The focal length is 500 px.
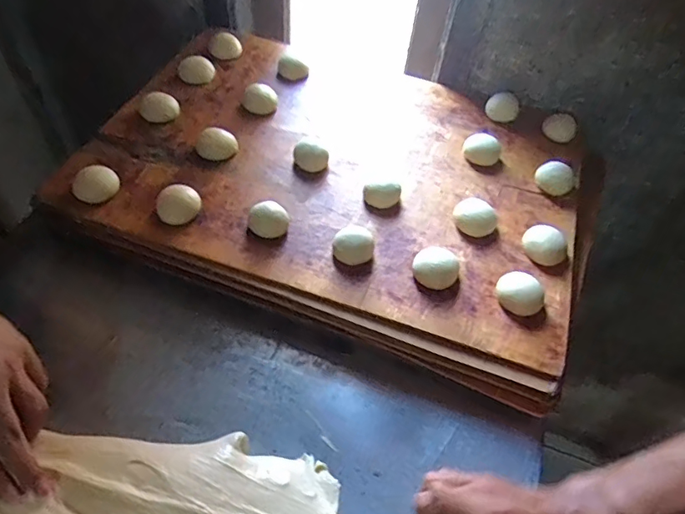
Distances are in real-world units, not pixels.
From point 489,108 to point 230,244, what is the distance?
0.43 meters

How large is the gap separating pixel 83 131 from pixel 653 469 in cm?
124.5

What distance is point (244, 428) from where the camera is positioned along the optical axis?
18.42 inches

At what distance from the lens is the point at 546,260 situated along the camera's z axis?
55.1 cm

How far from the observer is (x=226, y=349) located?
511mm

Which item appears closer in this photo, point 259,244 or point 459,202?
point 259,244

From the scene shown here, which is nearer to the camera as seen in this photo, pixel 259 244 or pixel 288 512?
pixel 288 512

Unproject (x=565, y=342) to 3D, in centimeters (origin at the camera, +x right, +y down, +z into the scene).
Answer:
(22.3, 8.6, 49.8)

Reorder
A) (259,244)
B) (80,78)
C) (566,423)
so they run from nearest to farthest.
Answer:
(259,244) < (80,78) < (566,423)

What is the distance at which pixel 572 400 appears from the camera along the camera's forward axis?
1.23 meters

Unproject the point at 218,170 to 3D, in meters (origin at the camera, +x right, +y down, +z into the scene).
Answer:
(-0.153, -0.106, 0.611)

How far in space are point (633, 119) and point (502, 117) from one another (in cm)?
18.7

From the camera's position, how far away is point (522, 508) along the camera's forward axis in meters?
0.39

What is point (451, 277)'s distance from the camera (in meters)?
0.52

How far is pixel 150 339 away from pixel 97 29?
76.7 centimetres

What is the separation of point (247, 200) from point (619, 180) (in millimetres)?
590

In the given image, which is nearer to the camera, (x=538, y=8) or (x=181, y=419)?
(x=181, y=419)

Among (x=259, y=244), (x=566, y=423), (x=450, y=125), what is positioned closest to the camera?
(x=259, y=244)

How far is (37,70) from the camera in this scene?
1087 mm

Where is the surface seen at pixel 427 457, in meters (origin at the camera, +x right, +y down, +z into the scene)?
(0.079, 0.185, 0.459)

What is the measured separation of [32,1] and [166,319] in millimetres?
846

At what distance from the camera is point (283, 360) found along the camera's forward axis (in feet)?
1.68

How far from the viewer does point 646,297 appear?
0.94m
